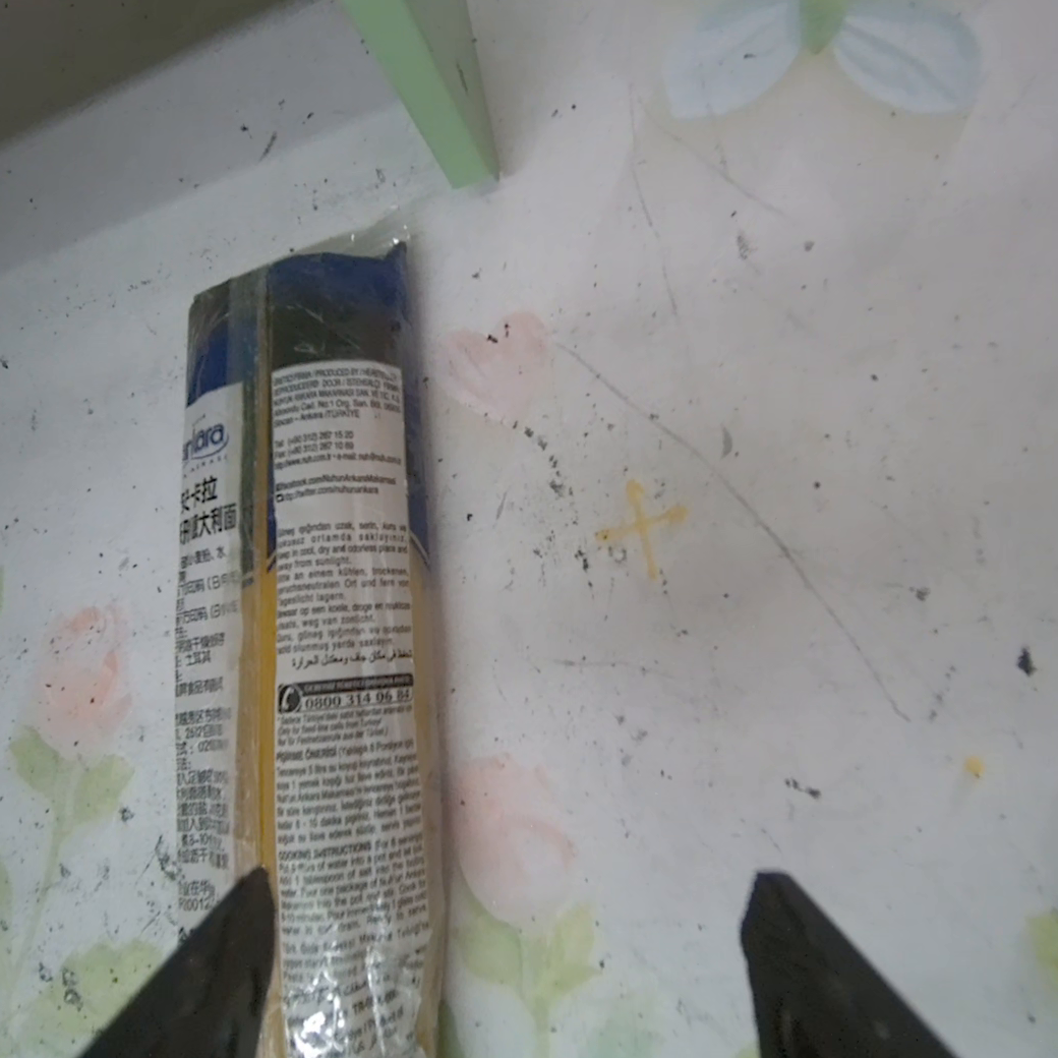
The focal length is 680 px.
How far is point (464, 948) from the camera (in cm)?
18.8
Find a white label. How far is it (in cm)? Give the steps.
Pixel: (351, 875)
Opposite edges: (276, 733), (415, 727)
Apparent size = √((415 - 276)² + (733 - 727)²) = 139 px
Actual size ≈ 3.5 cm
Distance from the camera = focal length · actual size / apparent size = 680 · 3.5 / 139 = 17.1 cm
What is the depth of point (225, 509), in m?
0.193
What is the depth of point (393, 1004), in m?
0.167
